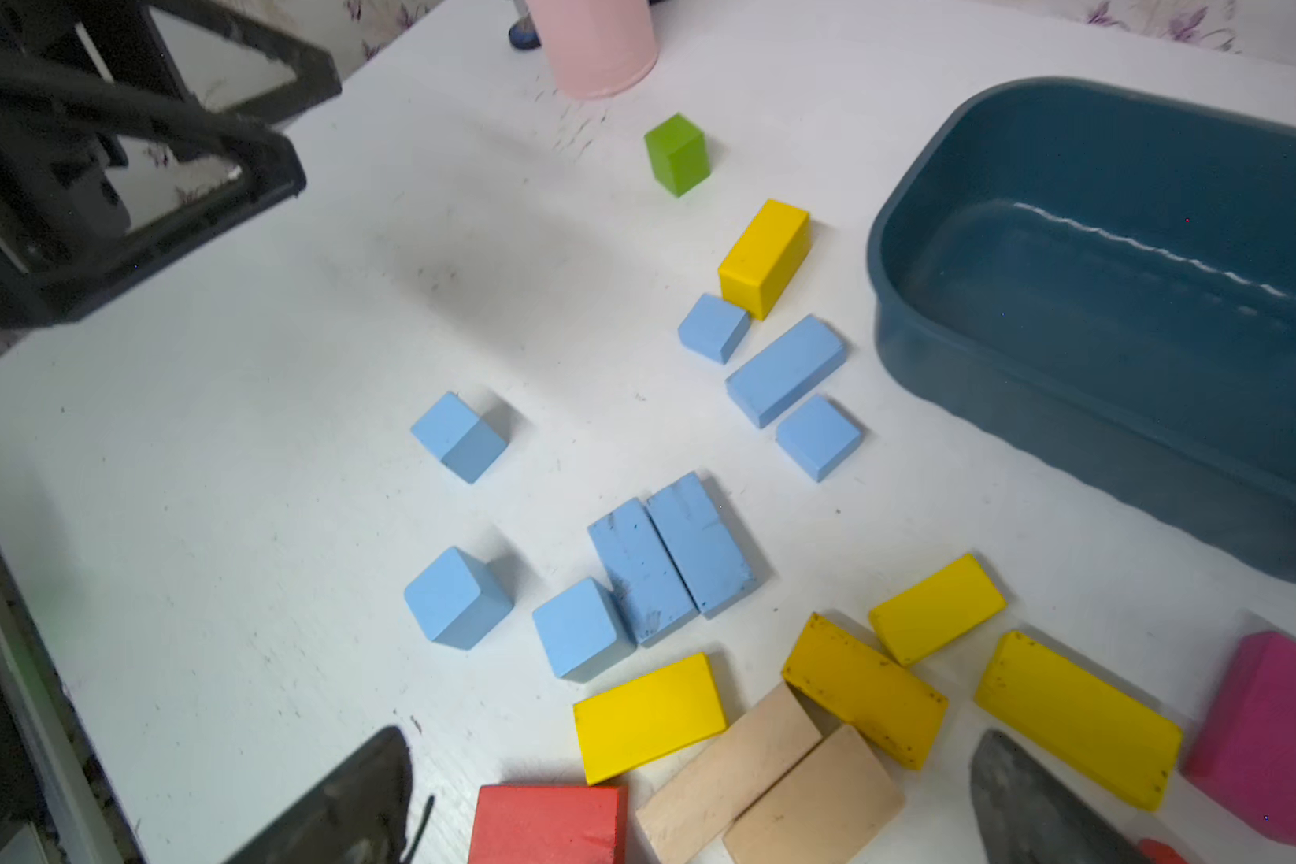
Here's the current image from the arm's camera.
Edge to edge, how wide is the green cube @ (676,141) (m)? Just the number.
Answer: 0.039
